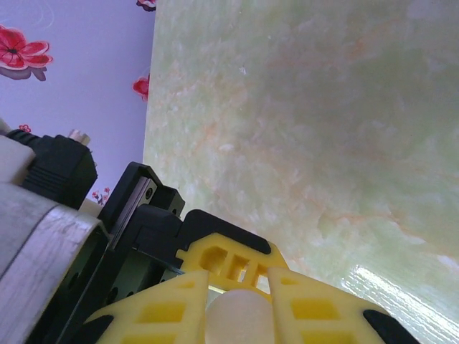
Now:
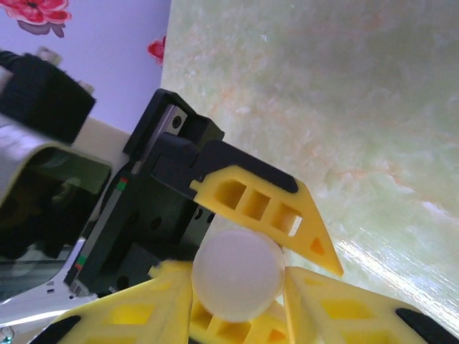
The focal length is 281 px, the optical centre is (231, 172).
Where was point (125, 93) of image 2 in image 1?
[111, 132]
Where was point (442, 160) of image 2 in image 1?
[454, 204]
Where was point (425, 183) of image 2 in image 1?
[437, 232]
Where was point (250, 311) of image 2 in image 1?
moved
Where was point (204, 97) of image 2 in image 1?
[187, 134]
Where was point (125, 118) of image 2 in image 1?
[112, 157]
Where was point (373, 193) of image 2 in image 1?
[375, 242]
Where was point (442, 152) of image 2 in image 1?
[454, 194]
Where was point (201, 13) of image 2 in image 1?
[180, 49]
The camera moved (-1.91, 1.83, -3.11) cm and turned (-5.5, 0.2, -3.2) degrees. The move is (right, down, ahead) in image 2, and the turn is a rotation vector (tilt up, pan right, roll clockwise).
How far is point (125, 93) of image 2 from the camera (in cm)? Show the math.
Same point in image 1: (111, 132)
Lens distortion: small
Without the rotation = (111, 132) rotated by (5.5, -0.2, 3.2) degrees = (111, 97)
Shift in x = 111 - 125 = -14 px
Pixels from centre = 111 - 231 = -120 px
Depth = (focal length * move right - pixels from centre * move ahead) / shift = (281 * (-1.91) - (-120) * (-3.11)) / (-14) = (-536.71 - 373.2) / (-14) = -909.91 / (-14) = 65.0 cm
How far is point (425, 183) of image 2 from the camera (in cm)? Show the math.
Same point in image 1: (437, 232)
Lens distortion: small
Without the rotation = (437, 232) rotated by (5.5, -0.2, 3.2) degrees = (429, 215)
Shift in y = 215 - 183 = 32 px
Pixels from centre = 215 - 172 = 43 px
Depth = (focal length * move down - pixels from centre * move ahead) / shift = (281 * 1.83 - 43 * (-3.11)) / 32 = (514.23 - (-133.73)) / 32 = 647.96 / 32 = 20.2 cm
